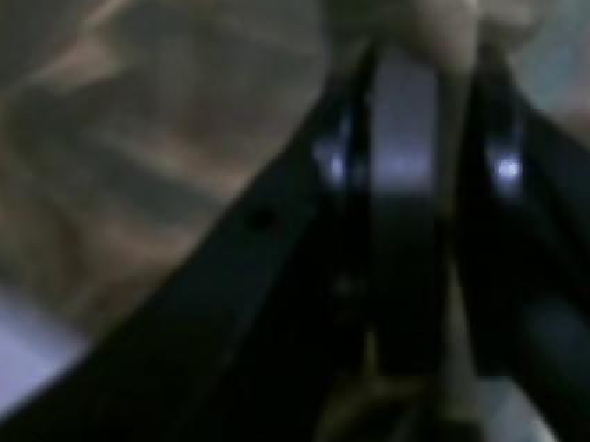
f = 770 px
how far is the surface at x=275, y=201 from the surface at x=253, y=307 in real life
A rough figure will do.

About 0.02 metres apart.

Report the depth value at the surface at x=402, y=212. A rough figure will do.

It's about 0.09 metres away.

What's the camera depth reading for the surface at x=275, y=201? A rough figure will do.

It's roughly 0.09 metres from the lens.

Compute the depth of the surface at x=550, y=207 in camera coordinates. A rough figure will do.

0.08 metres, roughly.

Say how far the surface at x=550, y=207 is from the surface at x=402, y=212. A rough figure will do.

Just about 0.02 metres.

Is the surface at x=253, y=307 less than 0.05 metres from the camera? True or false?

false

